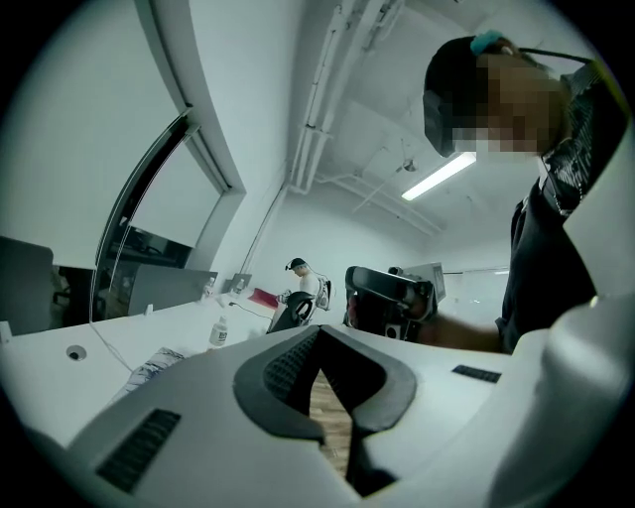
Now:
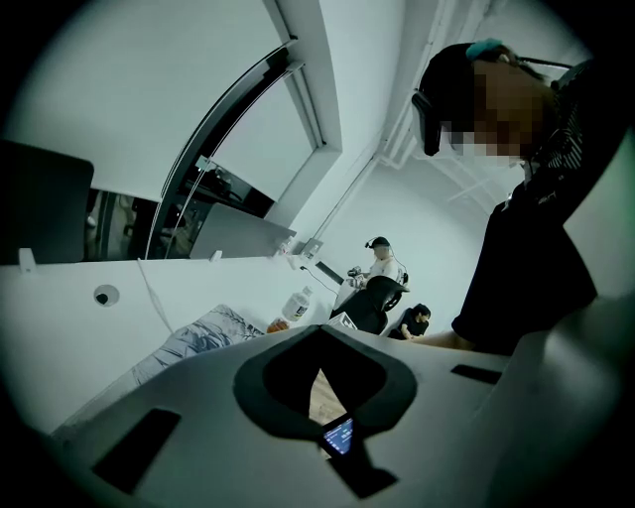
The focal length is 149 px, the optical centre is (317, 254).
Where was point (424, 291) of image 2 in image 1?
hidden
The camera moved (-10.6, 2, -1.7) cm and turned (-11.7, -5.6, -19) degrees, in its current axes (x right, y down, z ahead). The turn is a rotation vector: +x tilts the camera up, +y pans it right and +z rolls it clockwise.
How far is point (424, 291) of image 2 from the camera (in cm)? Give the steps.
Match in image 1: hidden, so can't triangulate
Estimated depth ≈ 216.1 cm
